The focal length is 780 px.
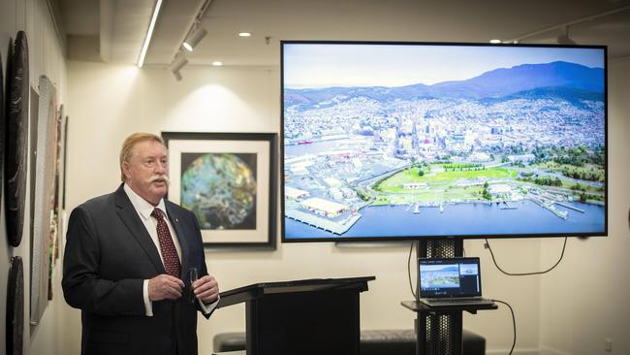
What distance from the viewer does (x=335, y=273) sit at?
7.43 m

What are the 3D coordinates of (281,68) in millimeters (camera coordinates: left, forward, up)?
(149, 3451, 485)

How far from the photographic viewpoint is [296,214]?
137 inches

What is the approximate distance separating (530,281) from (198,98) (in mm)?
3716

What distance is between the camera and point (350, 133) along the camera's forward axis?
3512mm

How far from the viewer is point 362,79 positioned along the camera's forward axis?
3525 mm

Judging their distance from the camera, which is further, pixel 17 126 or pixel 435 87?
pixel 435 87

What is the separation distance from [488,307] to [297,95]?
4.16 feet

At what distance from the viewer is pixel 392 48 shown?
3.56 meters

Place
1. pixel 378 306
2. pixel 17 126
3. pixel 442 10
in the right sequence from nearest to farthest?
pixel 17 126
pixel 442 10
pixel 378 306

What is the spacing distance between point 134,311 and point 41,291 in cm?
162

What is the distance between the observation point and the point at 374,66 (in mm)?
3537

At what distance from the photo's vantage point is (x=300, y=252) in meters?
7.40

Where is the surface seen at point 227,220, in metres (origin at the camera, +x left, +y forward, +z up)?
(0.83, 7.31, -0.41)

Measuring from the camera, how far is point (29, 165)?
3.45m

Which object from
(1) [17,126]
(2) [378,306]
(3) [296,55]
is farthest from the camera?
(2) [378,306]

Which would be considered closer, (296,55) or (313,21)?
(296,55)

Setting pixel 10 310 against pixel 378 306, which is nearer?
pixel 10 310

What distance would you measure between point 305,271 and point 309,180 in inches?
159

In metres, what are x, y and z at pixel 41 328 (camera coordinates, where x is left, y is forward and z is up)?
(1.61, 4.56, -0.89)

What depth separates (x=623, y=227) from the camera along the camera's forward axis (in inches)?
255

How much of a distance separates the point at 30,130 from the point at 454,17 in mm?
3067

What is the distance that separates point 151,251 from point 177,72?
3.83 meters
